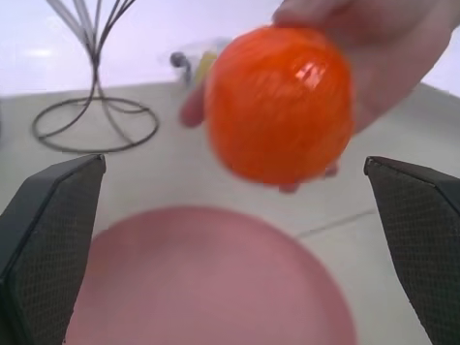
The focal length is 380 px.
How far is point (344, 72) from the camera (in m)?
0.130
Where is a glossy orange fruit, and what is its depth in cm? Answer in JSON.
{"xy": [280, 83], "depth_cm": 12.2}
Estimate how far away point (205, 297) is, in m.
0.271
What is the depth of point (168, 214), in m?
0.323
